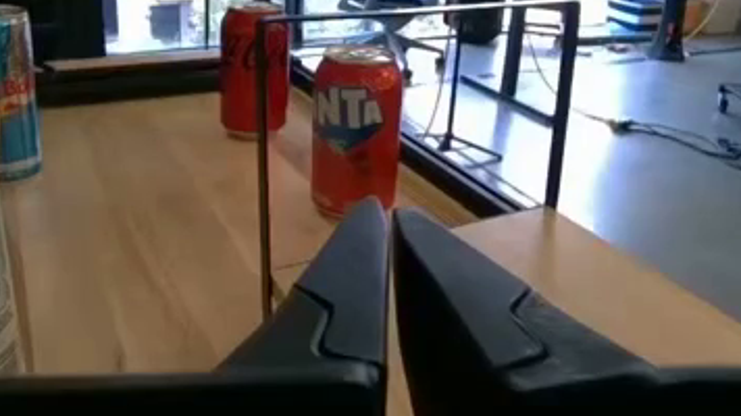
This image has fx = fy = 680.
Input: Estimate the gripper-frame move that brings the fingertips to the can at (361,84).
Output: Right 0.4cm, down 8.9cm and forward 35.2cm.
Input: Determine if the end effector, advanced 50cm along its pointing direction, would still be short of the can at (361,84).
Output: No.
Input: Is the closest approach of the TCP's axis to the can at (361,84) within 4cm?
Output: No.
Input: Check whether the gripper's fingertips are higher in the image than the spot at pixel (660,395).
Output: Yes.
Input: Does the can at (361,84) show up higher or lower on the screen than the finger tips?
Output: Higher.
